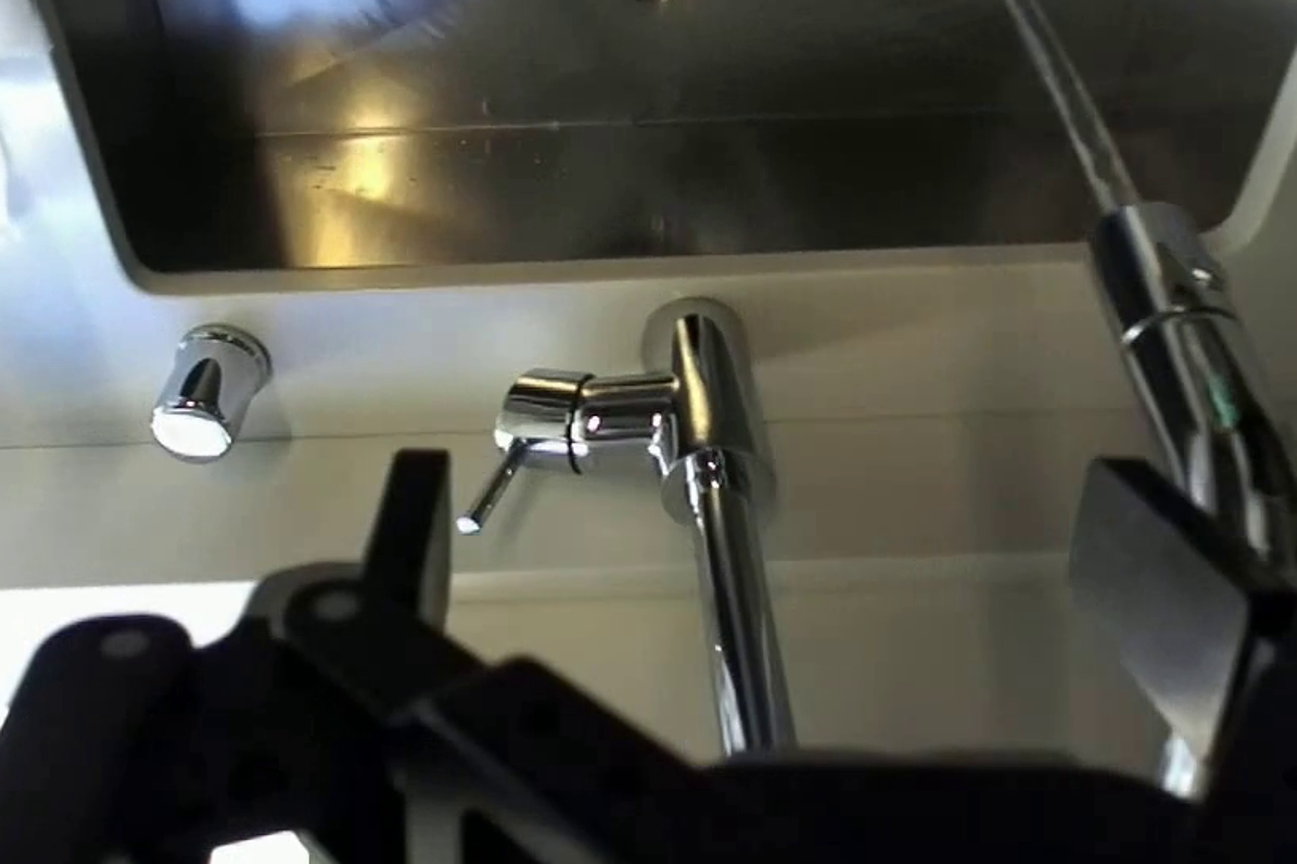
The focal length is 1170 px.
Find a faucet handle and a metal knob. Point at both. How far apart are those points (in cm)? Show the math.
Faucet handle: at (493, 490), depth ≈ 53.4 cm
Metal knob: at (211, 394), depth ≈ 56.4 cm
Gap in the image plane ≈ 14.4 cm
Depth gap = 56.4 − 53.4 = 3.0 cm
Total distance = √(gap in the image plane² + depth gap²) = √(14.4² + 3.0²) = 14.7 cm
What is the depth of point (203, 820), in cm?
11.2
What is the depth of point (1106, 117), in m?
0.709
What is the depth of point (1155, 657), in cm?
14.0
